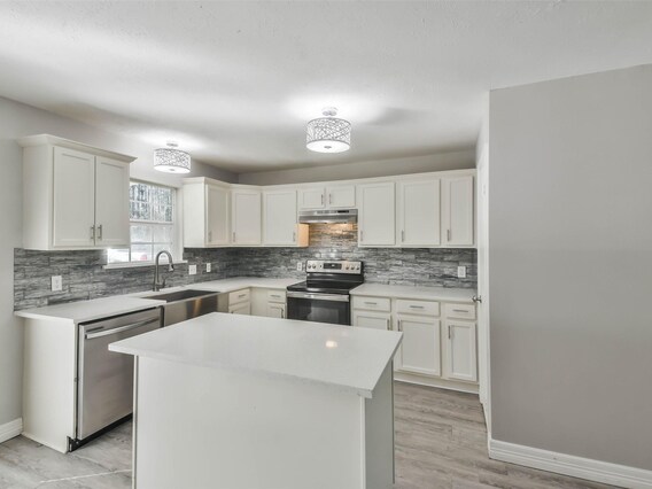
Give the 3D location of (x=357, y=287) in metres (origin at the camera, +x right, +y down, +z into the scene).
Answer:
(0.36, 0.50, 3.93)

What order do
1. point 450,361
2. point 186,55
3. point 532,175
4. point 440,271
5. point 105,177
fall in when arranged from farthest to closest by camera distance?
1. point 440,271
2. point 450,361
3. point 105,177
4. point 532,175
5. point 186,55

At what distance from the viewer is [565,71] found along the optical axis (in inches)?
82.3

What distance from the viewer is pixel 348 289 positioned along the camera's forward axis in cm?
387

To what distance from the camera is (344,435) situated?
1327 mm

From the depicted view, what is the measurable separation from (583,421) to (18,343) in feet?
12.7

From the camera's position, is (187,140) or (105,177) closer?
(105,177)

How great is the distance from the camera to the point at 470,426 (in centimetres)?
267

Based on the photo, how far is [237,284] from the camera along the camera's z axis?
13.6 feet

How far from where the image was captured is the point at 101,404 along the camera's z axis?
236 centimetres

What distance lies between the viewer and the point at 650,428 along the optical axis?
2014 millimetres

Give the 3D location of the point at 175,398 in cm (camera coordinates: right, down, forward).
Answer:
(-77, 78, 167)

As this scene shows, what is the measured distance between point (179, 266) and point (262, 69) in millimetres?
2703

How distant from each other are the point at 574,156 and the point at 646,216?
20.2 inches

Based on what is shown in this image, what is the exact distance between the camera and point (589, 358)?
6.94 feet

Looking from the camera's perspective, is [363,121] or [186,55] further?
[363,121]

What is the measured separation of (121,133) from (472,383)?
162 inches

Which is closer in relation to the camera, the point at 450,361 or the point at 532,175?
the point at 532,175

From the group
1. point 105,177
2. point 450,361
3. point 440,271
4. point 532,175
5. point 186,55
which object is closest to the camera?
point 186,55

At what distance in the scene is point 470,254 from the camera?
383 centimetres

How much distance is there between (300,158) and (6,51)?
2834mm

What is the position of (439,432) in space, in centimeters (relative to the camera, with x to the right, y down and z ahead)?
(85, 142, 258)

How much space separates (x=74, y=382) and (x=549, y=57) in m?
3.58
